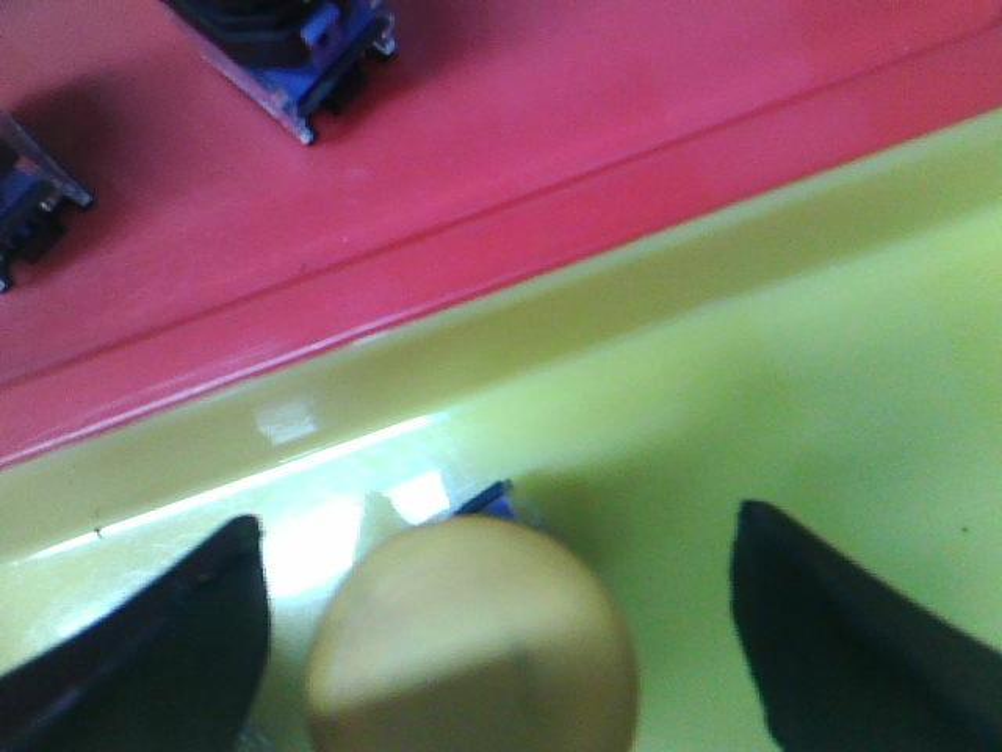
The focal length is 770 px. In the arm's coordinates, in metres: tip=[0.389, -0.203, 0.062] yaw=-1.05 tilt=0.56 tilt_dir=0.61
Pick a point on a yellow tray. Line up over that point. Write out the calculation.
Yellow tray: pixel (791, 348)
Where the gripper would land: (516, 569)
Gap right in the picture ≈ 0.057 m
Gap up in the picture ≈ 0.041 m
Picture right, in the arm's axes = (cos(yaw), sin(yaw)) = (cos(-1.05), sin(-1.05)) = (0.498, -0.867)
Picture up, in the arm's axes = (-sin(yaw), cos(yaw)) = (0.867, 0.498)
Move = gap right × picture right + gap up × picture up = 0.057 × (0.498, -0.867) + 0.041 × (0.867, 0.498) = (0.064, -0.029) m
Goal = tip + move = (0.389, -0.203) + (0.064, -0.029) = (0.453, -0.232) m
Length of the move = √(0.064² + (-0.029)²) = 0.070 m
Lined up to begin with (within 0.02 m)? 0.070 ≥ 0.02, so no
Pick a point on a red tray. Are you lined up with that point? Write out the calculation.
Red tray: pixel (529, 137)
Where the gripper would land: (516, 569)
Gap right in the picture ≈ 0.004 m
Gap up in the picture ≈ 0.090 m
Picture right, in the arm's axes = (cos(yaw), sin(yaw)) = (cos(-1.05), sin(-1.05)) = (0.498, -0.867)
Picture up, in the arm's axes = (-sin(yaw), cos(yaw)) = (0.867, 0.498)
Move = gap right × picture right + gap up × picture up = 0.004 × (0.498, -0.867) + 0.090 × (0.867, 0.498) = (0.080, 0.041) m
Goal = tip + move = (0.389, -0.203) + (0.080, 0.041) = (0.469, -0.162) m
Length of the move = √(0.080² + 0.041²) = 0.090 m
Lined up (within 0.02 m)? 0.090 ≥ 0.02, so no
